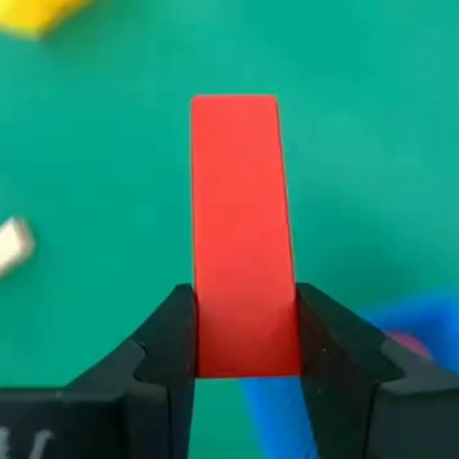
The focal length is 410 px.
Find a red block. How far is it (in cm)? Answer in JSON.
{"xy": [242, 253], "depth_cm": 10.1}
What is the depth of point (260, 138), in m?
0.112
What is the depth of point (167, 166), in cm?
31.7
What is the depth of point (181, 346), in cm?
7.2
